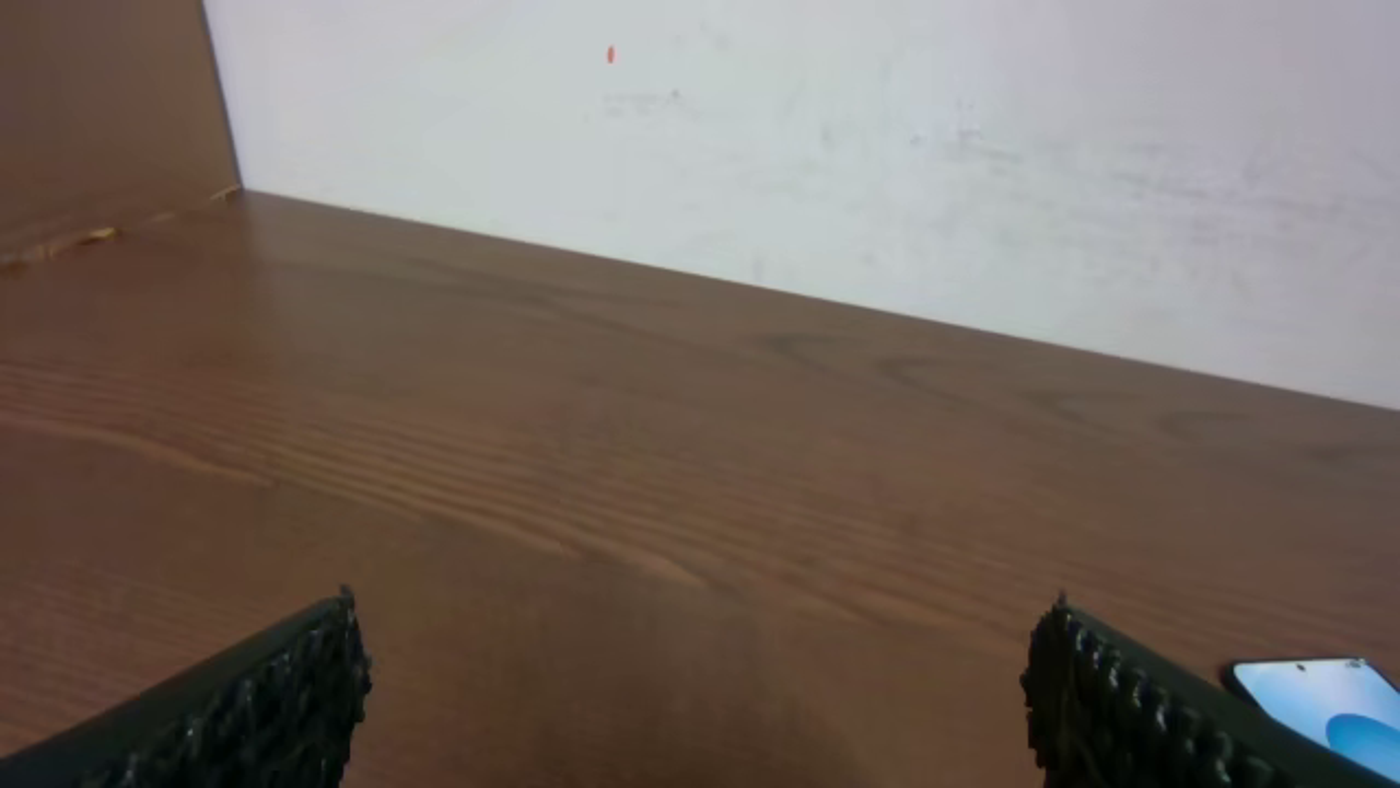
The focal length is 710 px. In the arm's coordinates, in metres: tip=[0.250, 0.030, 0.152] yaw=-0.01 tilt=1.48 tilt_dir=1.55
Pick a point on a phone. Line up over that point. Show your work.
Phone: pixel (1328, 697)
Where the gripper would land: below the picture
Offset right in the picture ≈ 0.288 m
Offset up in the picture ≈ 0.125 m
Picture right, in the arm's axes = (cos(yaw), sin(yaw)) = (cos(-0.01), sin(-0.01)) = (1.000, -0.010)
Picture up, in the arm's axes = (-sin(yaw), cos(yaw)) = (0.010, 1.000)
Move = offset right * picture right + offset up * picture up = 0.288 * (1.000, -0.010) + 0.125 * (0.010, 1.000) = (0.289, 0.122) m
Target = tip + move = (0.250, 0.030) + (0.289, 0.122) = (0.539, 0.152) m
Length of the move = sqrt(0.289^2 + 0.122^2) = 0.314 m
Already lined up (within 0.02 m)? 0.314 >= 0.02, so no
